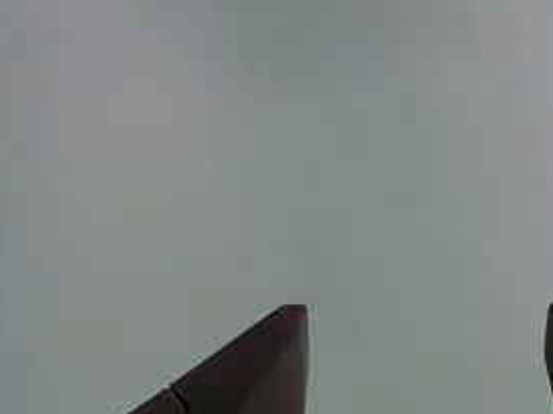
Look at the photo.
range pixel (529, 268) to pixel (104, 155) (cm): 20.5
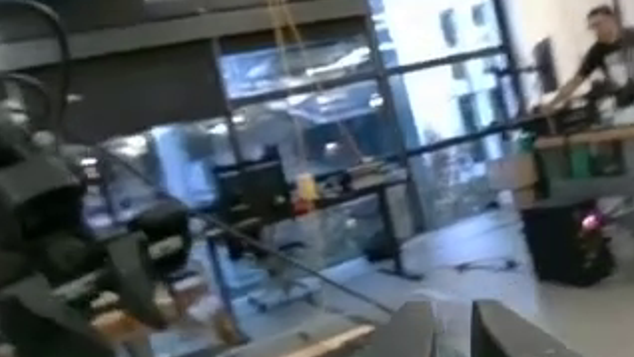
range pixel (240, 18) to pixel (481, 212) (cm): 230.6
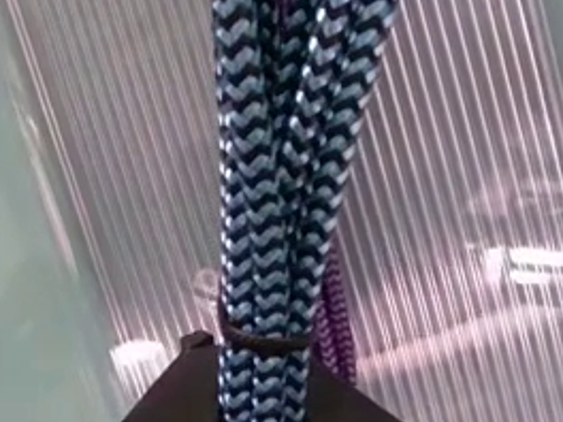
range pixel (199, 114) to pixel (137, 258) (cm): 4.1
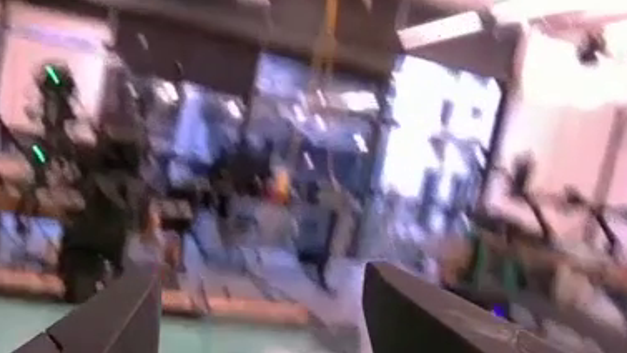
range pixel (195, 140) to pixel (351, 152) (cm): 126.3
